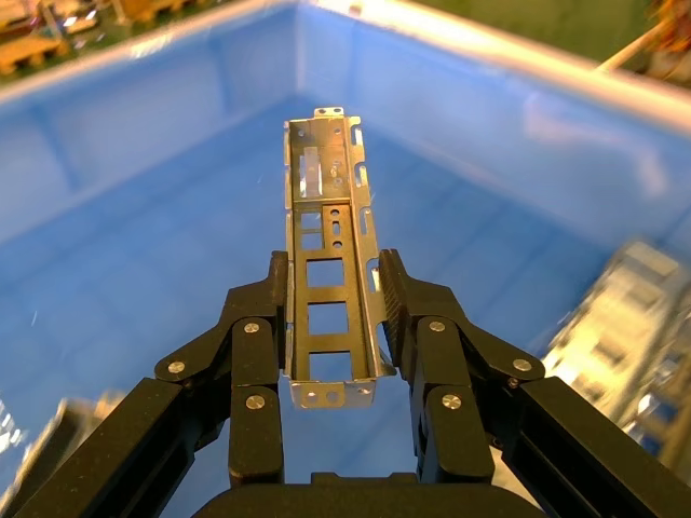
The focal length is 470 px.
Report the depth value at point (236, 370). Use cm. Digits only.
10.1
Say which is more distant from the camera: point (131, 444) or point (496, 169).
point (496, 169)
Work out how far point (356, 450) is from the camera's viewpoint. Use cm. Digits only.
19.6
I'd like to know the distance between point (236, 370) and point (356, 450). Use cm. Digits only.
11.3
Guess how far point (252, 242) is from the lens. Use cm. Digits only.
27.0
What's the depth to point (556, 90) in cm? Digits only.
26.3
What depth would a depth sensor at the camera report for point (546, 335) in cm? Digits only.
24.0
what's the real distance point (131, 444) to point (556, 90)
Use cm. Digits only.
26.7
